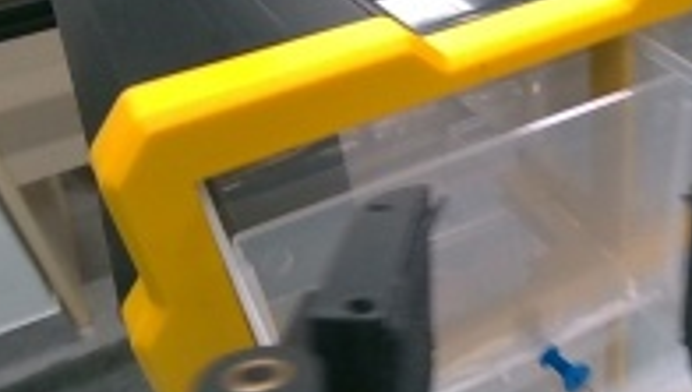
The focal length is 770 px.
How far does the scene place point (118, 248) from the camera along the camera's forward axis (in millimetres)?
202

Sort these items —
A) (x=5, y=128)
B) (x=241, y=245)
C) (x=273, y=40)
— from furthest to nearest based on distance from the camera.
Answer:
1. (x=5, y=128)
2. (x=273, y=40)
3. (x=241, y=245)

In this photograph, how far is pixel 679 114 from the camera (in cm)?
18.0

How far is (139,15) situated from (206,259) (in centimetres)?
7.0

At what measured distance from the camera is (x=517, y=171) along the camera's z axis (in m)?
0.171

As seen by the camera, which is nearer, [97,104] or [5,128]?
[97,104]

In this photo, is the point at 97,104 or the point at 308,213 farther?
the point at 97,104

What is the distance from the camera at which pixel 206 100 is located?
0.161m

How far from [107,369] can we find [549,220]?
4.674 feet

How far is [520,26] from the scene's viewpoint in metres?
0.183

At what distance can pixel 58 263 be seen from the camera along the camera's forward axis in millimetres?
1486

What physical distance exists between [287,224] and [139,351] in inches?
2.06

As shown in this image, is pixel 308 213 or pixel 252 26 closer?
pixel 308 213

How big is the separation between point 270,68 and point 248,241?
0.037 m

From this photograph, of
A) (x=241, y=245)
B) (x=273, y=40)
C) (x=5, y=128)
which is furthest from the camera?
(x=5, y=128)

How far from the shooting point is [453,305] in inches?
7.30

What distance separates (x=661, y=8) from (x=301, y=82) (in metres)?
0.096

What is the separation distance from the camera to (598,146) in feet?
0.578

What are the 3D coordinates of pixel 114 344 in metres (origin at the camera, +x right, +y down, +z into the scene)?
(-0.426, 0.281, 1.540)

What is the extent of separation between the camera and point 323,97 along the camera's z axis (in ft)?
0.548

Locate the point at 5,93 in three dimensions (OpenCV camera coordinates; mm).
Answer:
(-531, -162, 1329)

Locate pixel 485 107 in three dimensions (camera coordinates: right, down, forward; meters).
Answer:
(0.036, -0.022, 0.192)
